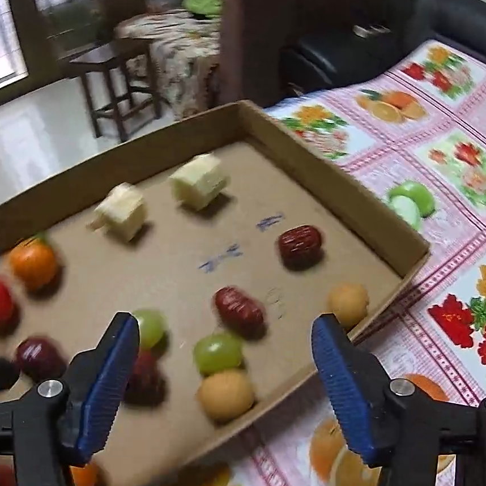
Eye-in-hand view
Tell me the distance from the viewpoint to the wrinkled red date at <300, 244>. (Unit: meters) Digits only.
0.215

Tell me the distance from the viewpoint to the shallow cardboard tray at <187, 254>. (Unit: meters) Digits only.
0.230

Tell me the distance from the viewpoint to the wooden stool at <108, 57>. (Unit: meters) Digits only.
1.478

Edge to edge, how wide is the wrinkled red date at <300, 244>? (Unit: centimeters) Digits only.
2.9

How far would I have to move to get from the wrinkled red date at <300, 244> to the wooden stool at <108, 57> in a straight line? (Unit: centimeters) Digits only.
163.3

